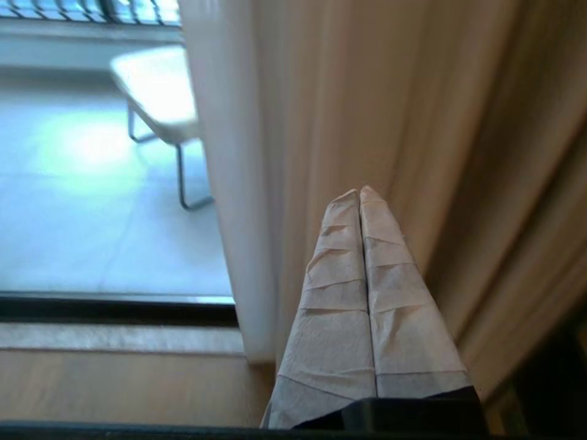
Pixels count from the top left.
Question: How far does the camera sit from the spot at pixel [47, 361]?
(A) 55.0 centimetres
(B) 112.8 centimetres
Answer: (B) 112.8 centimetres

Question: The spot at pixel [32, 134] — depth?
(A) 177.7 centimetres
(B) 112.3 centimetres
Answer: (A) 177.7 centimetres

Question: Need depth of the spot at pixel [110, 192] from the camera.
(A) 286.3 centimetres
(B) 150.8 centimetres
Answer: (B) 150.8 centimetres

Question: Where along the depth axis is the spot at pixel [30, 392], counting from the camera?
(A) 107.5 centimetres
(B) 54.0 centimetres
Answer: (A) 107.5 centimetres

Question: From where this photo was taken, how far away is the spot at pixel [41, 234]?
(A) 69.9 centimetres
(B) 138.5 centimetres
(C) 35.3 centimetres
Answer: (B) 138.5 centimetres

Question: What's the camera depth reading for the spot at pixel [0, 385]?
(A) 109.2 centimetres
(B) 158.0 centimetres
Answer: (A) 109.2 centimetres

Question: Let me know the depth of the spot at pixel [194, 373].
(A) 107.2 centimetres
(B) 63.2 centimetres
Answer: (A) 107.2 centimetres

